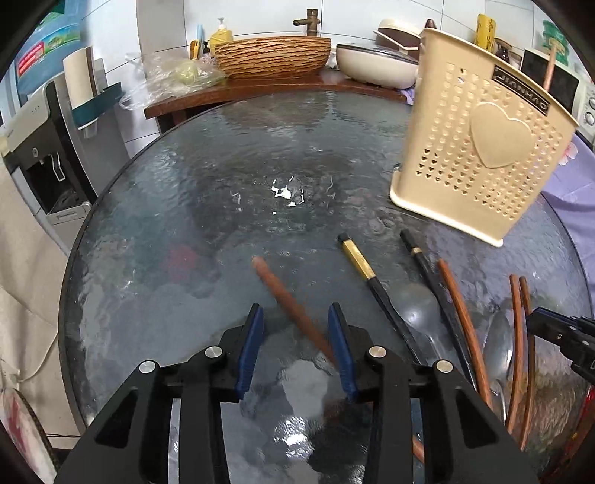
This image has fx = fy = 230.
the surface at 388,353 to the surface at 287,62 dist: 69.2 cm
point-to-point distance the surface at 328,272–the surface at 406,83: 70.9 cm
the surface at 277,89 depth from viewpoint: 50.4 cm
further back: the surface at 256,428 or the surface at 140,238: The surface at 140,238
